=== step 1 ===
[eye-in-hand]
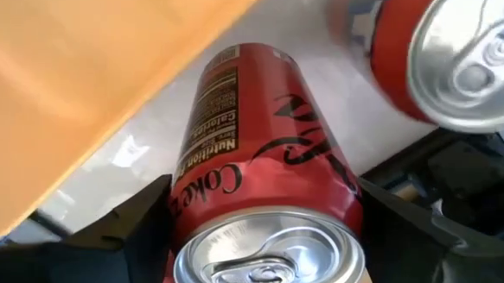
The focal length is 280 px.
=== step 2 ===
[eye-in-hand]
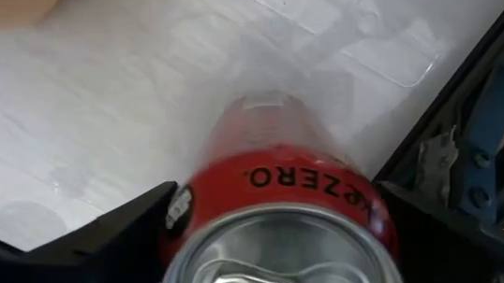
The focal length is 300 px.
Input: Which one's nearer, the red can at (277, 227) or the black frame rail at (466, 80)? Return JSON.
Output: {"value": "red can"}
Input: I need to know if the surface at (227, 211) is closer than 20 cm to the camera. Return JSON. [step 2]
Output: {"value": true}
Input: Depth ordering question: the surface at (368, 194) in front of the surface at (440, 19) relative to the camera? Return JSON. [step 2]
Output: {"value": true}
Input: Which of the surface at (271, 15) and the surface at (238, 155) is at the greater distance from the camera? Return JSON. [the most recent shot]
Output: {"value": "surface at (271, 15)"}
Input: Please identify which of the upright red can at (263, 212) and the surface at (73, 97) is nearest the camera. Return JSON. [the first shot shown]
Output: {"value": "upright red can at (263, 212)"}
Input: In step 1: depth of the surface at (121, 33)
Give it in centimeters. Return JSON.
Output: {"value_cm": 21.2}
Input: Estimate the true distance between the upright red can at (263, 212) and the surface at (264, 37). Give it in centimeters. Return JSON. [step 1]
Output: {"value_cm": 16.8}
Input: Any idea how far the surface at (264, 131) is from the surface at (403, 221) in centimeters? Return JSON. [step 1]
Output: {"value_cm": 4.4}
